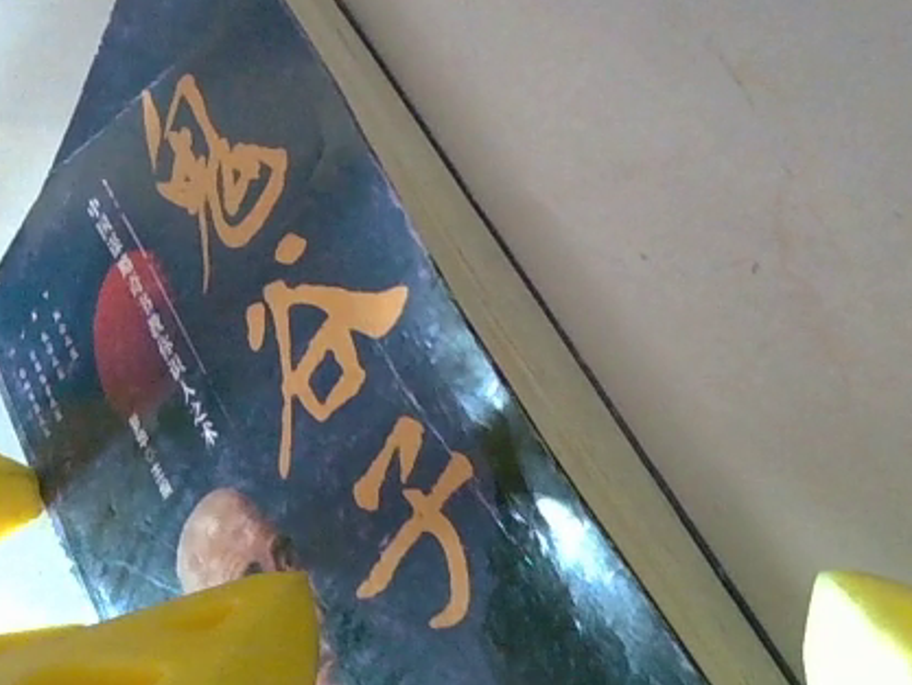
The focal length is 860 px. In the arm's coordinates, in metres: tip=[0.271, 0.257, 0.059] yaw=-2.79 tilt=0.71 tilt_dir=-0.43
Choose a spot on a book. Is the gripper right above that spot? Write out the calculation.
Book: at (274, 353)
Spot straight below the gripper: (716, 527)
Error right in the picture ≈ -0.084 m
Error up in the picture ≈ 0.026 m
Picture right, in the arm's axes = (cos(yaw), sin(yaw)) = (cos(-2.79), sin(-2.79)) = (-0.939, -0.344)
Picture up, in the arm's axes = (-sin(yaw), cos(yaw)) = (0.344, -0.939)
Move = error right × picture right + error up × picture up = -0.084 × (-0.939, -0.344) + 0.026 × (0.344, -0.939) = (0.088, 0.004) m
New position = tip + move = (0.271, 0.257) + (0.088, 0.004) = (0.359, 0.261) m
Length of the move = √(0.088² + 0.004²) = 0.088 m
Lined up (within 0.02 m)? 0.088 ≥ 0.02, so no
